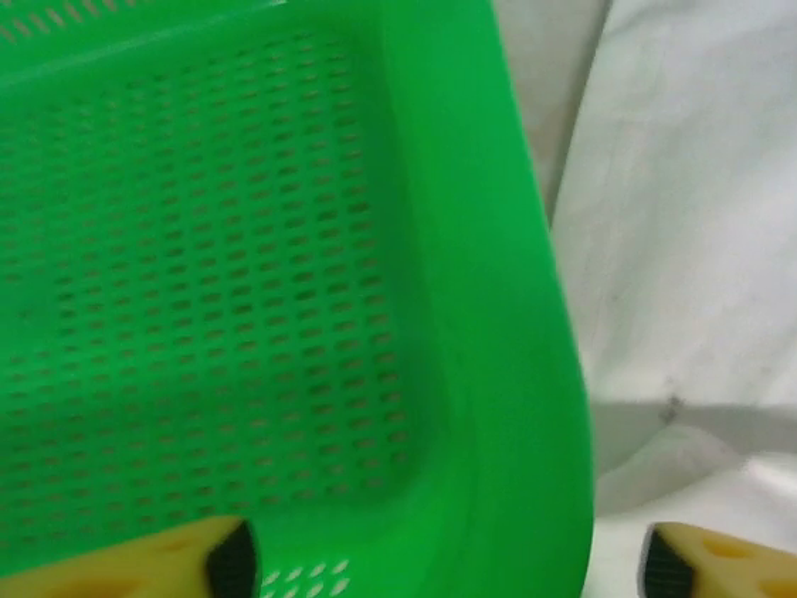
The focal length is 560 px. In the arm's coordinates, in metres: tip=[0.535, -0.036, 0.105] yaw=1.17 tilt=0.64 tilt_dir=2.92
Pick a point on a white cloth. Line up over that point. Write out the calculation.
White cloth: pixel (732, 206)
Where the gripper would land: (449, 548)
Gap right in the picture ≈ 0.080 m
Gap up in the picture ≈ 0.091 m
Picture right, in the arm's axes = (cos(yaw), sin(yaw)) = (cos(1.17), sin(1.17)) = (0.390, 0.921)
Picture up, in the arm's axes = (-sin(yaw), cos(yaw)) = (-0.921, 0.390)
Move = gap right × picture right + gap up × picture up = 0.080 × (0.390, 0.921) + 0.091 × (-0.921, 0.390) = (-0.053, 0.109) m
New position = tip + move = (0.535, -0.036) + (-0.053, 0.109) = (0.482, 0.073) m
Length of the move = √((-0.053)² + 0.109²) = 0.121 m
Lined up to begin with (within 0.02 m)? 0.121 ≥ 0.02, so no
